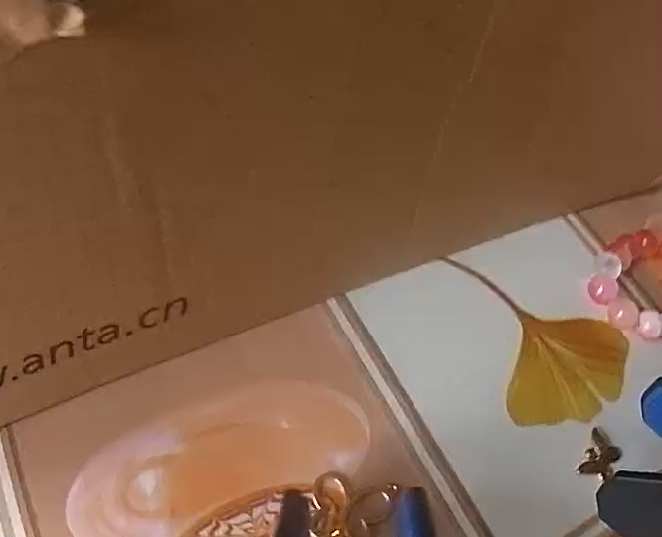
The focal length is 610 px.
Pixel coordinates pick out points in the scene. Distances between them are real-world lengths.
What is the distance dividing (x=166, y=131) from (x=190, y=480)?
0.260 feet

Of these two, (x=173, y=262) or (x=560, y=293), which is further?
(x=560, y=293)

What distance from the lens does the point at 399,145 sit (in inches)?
5.30

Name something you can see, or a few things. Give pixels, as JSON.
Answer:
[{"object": "gold ring-link charm", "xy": [350, 514]}]

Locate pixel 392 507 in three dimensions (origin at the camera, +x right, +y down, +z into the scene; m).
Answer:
(0.014, 0.055, 0.133)

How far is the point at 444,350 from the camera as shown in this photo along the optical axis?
0.536 ft

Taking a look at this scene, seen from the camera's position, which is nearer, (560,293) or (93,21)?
(93,21)

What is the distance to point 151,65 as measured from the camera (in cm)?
8.9

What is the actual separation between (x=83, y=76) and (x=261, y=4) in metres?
0.029

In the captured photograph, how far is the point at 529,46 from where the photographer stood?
12.8 cm

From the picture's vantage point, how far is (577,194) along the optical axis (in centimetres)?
19.9

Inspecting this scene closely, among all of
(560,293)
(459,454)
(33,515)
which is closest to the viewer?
(33,515)

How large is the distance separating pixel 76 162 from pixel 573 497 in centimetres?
13.5

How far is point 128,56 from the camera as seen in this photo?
0.279ft

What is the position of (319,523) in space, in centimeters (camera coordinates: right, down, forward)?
(-0.3, 5.7, 12.8)

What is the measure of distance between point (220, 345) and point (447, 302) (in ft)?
0.217

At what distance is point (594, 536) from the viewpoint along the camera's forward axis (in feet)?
0.430

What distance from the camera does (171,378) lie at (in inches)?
5.87
